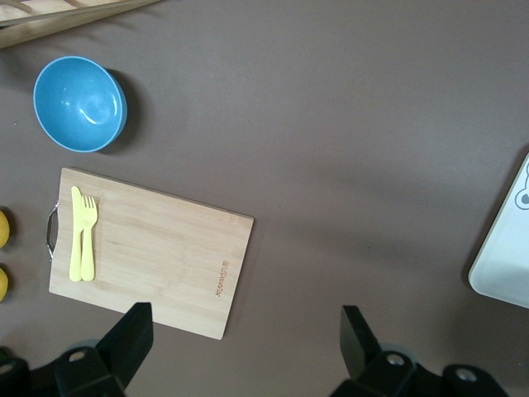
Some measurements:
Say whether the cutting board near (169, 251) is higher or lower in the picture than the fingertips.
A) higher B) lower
A

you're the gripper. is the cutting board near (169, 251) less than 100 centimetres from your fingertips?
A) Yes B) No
A

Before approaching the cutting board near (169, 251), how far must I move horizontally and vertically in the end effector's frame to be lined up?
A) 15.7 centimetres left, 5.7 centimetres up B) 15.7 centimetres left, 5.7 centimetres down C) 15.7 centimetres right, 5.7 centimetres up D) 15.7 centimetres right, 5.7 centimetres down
B

